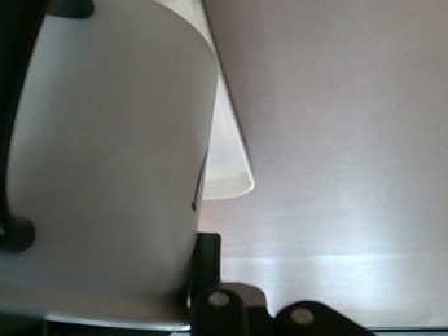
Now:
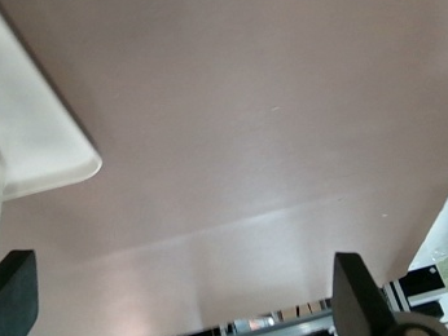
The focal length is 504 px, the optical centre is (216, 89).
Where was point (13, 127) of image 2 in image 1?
hidden
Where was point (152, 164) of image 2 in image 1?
[309, 192]
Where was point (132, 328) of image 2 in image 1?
hidden
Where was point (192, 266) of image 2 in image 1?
[298, 284]
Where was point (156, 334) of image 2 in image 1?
hidden
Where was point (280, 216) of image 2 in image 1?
[428, 259]
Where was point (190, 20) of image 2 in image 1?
out of view
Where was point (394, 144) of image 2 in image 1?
out of view
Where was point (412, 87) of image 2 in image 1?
out of view
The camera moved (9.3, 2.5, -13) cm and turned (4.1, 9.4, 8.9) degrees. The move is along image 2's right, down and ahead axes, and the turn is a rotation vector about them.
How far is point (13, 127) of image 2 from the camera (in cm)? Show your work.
Match in image 1: hidden, so can't triangulate
Estimated depth: about 43.3 cm
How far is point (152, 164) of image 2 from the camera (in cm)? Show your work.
Match in image 1: (309, 192)
Lens distortion: small
With the camera's turn undone = (309, 192) rotated by (-4.1, -9.4, -8.9) degrees = (244, 218)
Parallax in x = 244 - 152 = 92 px
Pixels from centre = 244 - 216 = 28 px
Depth = (focal length * move right - pixels from centre * move ahead) / parallax = (504 * 9.3 - 28 * (-13)) / 92 = (4687.2 - (-364)) / 92 = 5051.2 / 92 = 54.9 cm
